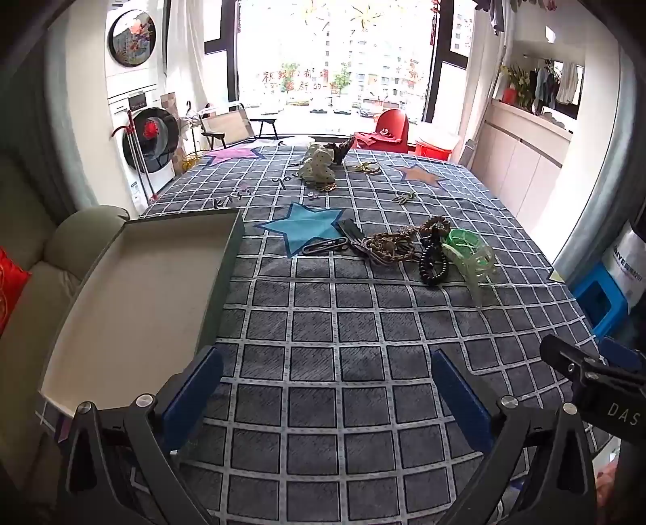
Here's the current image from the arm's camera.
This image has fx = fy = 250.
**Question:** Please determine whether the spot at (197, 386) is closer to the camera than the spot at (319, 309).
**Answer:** Yep.

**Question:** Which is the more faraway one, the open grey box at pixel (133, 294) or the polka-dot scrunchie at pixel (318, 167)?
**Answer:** The polka-dot scrunchie.

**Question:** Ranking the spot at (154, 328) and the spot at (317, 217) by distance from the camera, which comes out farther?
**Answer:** The spot at (317, 217).

